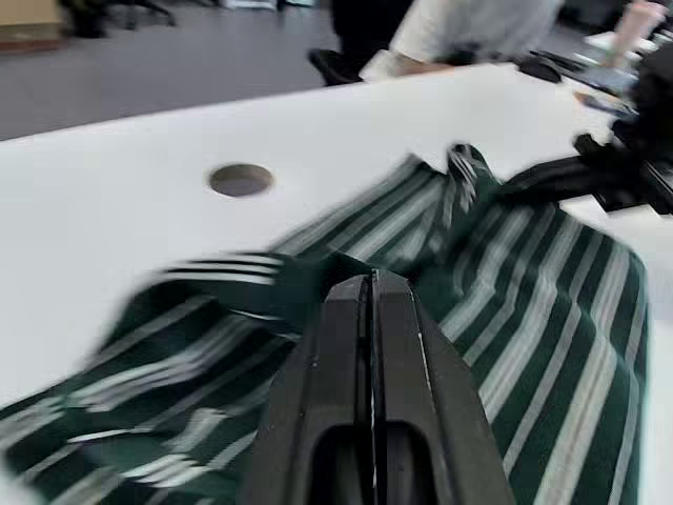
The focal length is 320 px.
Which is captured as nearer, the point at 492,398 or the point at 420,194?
the point at 492,398

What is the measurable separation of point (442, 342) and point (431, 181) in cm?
29.9

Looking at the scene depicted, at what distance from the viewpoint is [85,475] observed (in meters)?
0.138

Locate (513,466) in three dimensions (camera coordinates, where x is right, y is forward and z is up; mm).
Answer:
(87, 165, -102)

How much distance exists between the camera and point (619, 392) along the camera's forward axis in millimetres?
202

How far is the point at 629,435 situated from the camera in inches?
7.34

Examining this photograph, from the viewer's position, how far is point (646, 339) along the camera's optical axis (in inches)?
9.60

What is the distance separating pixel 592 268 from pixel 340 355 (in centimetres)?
30.8

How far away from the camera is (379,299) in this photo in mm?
75

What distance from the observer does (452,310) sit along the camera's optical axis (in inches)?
8.38

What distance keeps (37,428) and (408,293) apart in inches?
7.61

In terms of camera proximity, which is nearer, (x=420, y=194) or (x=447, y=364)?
(x=447, y=364)

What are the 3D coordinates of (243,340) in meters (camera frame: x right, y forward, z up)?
(-0.058, 0.180, -0.040)

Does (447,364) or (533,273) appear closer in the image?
(447,364)

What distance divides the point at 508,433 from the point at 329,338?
0.539ft

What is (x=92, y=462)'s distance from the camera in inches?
5.63

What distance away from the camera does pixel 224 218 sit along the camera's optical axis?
0.926ft
